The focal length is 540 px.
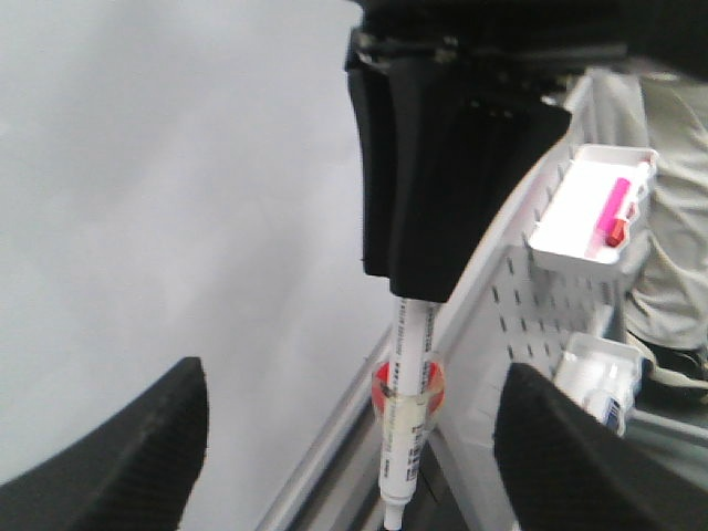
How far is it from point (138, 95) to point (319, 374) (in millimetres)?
182

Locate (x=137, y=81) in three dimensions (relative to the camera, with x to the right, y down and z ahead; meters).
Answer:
(-0.083, -0.062, 0.211)

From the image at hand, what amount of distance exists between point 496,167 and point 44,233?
0.153 meters

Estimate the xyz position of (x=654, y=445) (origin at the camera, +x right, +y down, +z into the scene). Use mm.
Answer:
(584, 393, 1073)

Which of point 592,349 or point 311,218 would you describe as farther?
point 592,349

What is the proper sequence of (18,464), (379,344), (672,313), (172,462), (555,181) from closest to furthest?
1. (172,462)
2. (18,464)
3. (379,344)
4. (555,181)
5. (672,313)

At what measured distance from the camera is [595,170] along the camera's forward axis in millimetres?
672

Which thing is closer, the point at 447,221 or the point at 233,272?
the point at 447,221

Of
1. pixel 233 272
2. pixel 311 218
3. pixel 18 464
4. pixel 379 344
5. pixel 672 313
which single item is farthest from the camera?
pixel 672 313

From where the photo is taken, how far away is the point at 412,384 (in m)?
0.191

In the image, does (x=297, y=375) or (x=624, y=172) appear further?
(x=624, y=172)

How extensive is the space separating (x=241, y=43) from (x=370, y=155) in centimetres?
10.8

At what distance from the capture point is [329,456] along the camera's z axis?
1.068 feet

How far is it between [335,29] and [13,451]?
0.781 ft

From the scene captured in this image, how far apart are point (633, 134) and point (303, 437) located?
72.3 cm

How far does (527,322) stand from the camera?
605 millimetres

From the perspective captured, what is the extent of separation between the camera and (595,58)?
12.1cm

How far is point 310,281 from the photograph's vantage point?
303 mm

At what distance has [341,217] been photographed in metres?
0.317

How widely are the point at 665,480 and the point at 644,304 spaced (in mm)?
1069

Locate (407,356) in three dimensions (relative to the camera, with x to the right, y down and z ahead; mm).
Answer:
(18, 39, 188)

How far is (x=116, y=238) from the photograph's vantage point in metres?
0.212

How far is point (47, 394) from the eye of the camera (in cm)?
19.9
